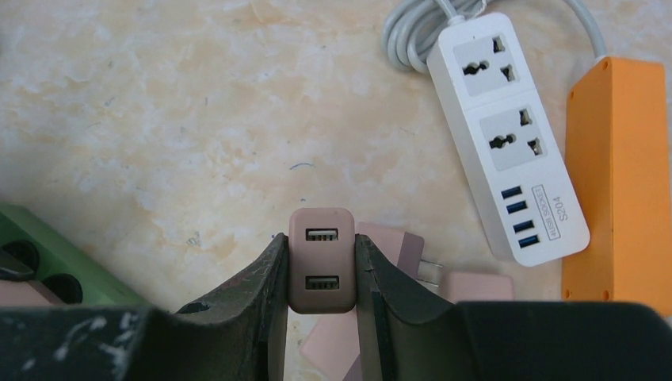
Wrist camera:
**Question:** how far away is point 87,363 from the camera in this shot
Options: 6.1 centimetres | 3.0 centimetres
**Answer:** 3.0 centimetres

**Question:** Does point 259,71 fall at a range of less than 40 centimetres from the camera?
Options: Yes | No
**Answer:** Yes

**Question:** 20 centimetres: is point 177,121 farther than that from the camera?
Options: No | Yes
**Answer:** Yes

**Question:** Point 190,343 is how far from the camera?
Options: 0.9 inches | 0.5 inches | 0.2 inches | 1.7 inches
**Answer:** 1.7 inches

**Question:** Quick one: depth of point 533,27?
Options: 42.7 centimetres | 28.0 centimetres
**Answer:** 28.0 centimetres

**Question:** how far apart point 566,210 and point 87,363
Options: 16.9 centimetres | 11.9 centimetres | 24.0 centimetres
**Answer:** 24.0 centimetres

